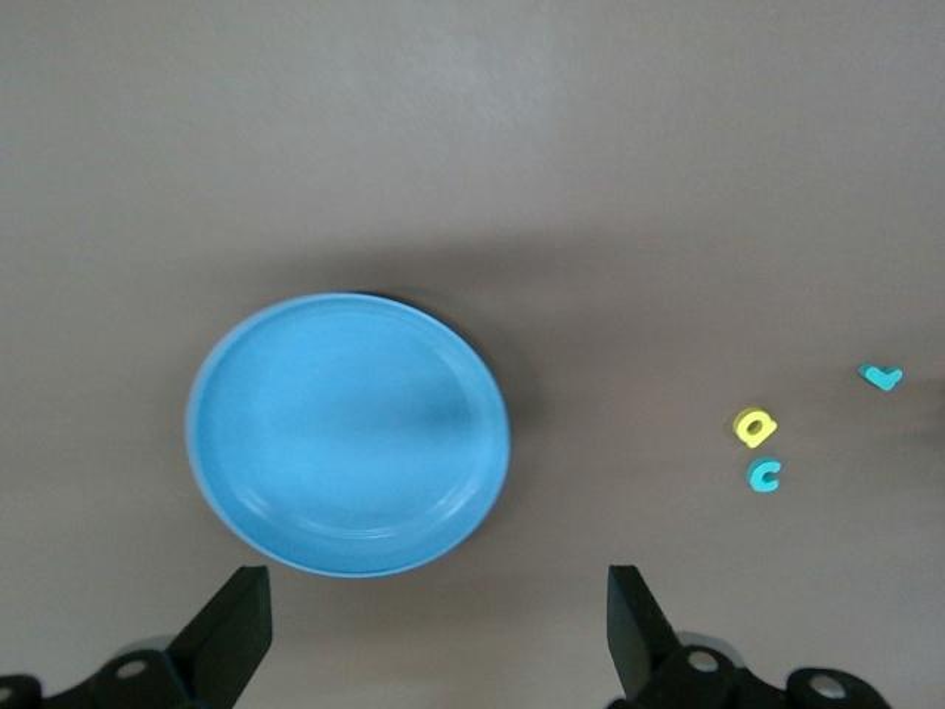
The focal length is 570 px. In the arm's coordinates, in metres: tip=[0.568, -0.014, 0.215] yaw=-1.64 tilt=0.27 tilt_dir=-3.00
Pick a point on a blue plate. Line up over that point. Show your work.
Blue plate: at (349, 433)
Spot straight below the gripper: (440, 349)
Gap right in the image ≈ -0.062 m
Gap up in the image ≈ -0.057 m
Image right, in the arm's axes = (cos(yaw), sin(yaw)) = (cos(-1.64), sin(-1.64)) = (-0.069, -0.998)
Image up, in the arm's axes = (-sin(yaw), cos(yaw)) = (0.998, -0.069)
Move = gap right * image right + gap up * image up = -0.062 * (-0.069, -0.998) + (-0.057) * (0.998, -0.069) = (-0.053, 0.066) m
Goal = tip + move = (0.568, -0.014) + (-0.053, 0.066) = (0.515, 0.052) m
Distance to move = sqrt((-0.053)^2 + 0.066^2) = 0.085 m
Lined up to begin with (within 0.02 m)? 0.085 >= 0.02, so no
